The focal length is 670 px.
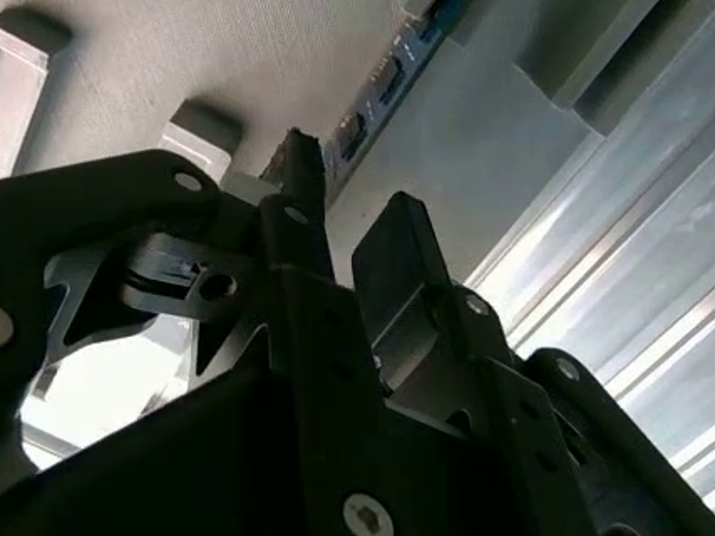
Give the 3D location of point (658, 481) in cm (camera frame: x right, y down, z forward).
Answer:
(4.6, 3.3, 10.8)

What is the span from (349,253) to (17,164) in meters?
0.091

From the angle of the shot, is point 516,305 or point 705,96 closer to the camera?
point 705,96

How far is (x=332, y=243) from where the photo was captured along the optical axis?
18.3 centimetres

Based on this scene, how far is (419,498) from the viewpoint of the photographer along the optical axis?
0.080 meters

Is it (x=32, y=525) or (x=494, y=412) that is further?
(x=494, y=412)

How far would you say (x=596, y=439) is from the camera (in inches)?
4.49

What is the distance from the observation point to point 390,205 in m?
0.155

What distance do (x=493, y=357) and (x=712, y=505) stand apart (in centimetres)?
17.6

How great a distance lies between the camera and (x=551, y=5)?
15.0 centimetres

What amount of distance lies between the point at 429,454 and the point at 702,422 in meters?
0.169

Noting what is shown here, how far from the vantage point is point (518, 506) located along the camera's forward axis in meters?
0.081

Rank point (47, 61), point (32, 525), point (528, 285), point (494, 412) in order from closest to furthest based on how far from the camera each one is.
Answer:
point (32, 525) < point (494, 412) < point (47, 61) < point (528, 285)

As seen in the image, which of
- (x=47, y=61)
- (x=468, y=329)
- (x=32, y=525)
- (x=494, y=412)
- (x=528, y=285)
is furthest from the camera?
(x=528, y=285)

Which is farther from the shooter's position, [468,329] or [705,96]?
[705,96]

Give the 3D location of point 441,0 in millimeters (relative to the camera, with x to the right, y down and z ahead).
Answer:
(16, -52, 128)

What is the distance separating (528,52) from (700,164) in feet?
0.188

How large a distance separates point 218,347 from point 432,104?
0.085 m

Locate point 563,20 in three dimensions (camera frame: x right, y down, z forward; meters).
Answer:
(0.046, -0.055, 0.150)

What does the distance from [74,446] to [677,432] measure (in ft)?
0.677

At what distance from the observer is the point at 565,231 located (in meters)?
0.186

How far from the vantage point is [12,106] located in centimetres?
15.1

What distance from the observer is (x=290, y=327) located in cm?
8.8
